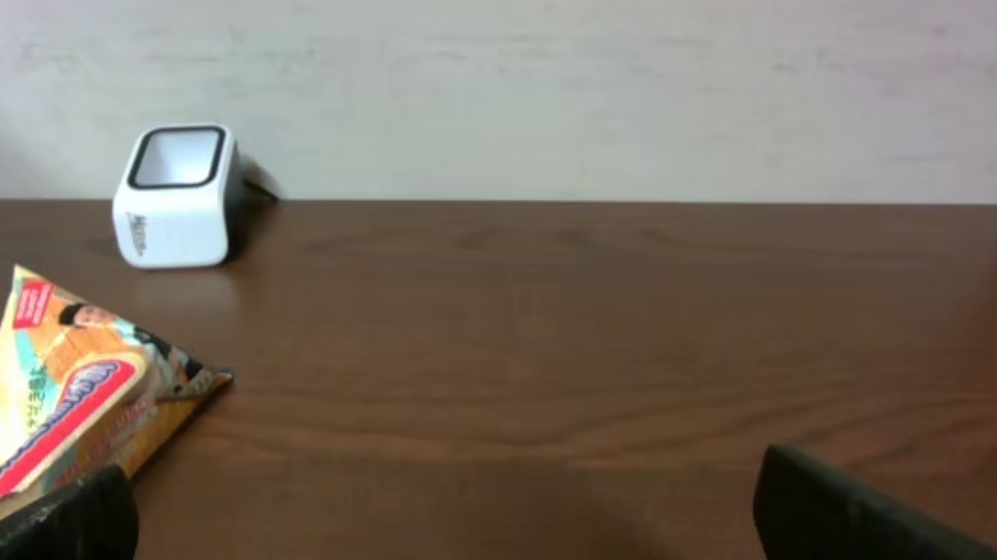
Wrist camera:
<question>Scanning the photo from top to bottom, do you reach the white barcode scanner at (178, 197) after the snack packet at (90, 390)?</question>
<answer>no</answer>
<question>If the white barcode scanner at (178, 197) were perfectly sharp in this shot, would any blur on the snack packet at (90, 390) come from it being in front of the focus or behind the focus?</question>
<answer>in front of the focus</answer>
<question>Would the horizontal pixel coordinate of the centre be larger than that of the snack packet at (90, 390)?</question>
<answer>yes</answer>
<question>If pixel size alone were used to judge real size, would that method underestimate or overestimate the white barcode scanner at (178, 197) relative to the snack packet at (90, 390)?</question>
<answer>underestimate</answer>
